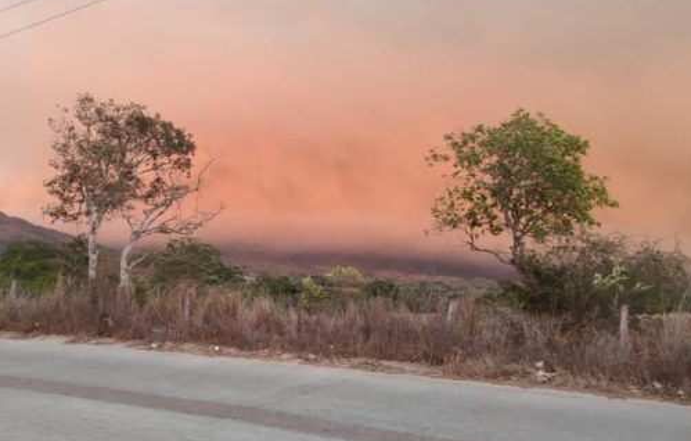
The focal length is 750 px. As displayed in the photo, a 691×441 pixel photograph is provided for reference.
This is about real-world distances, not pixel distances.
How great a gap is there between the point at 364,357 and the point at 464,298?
1833 mm

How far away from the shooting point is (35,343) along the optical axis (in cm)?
1434

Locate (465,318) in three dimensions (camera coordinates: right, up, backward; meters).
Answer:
(1.82, -1.47, -11.33)

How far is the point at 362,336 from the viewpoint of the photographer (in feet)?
38.9

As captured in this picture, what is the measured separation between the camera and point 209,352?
41.4 feet

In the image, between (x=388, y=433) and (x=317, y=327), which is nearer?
(x=388, y=433)

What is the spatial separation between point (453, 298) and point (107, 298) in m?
7.63

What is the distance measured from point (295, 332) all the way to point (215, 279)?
17.3m

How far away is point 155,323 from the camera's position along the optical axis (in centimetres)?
1448

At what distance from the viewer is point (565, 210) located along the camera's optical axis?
1300 inches

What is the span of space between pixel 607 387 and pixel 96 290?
36.1 ft

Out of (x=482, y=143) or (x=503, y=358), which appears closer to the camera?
(x=503, y=358)

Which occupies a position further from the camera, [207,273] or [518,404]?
[207,273]

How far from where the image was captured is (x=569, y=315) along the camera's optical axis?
11.0 meters

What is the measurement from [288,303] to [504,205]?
68.6 ft

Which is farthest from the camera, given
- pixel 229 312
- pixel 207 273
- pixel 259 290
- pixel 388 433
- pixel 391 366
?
pixel 207 273

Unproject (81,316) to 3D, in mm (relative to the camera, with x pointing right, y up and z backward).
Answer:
(-5575, -2029, -15667)

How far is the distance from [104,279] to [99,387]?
7909 mm

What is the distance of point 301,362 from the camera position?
1136 centimetres

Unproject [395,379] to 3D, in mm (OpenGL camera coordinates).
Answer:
(646, -2060, -9738)

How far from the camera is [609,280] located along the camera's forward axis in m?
11.2

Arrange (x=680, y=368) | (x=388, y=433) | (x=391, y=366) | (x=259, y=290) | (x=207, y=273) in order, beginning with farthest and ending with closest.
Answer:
(x=207, y=273) → (x=259, y=290) → (x=391, y=366) → (x=680, y=368) → (x=388, y=433)

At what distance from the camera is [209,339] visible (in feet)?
44.2
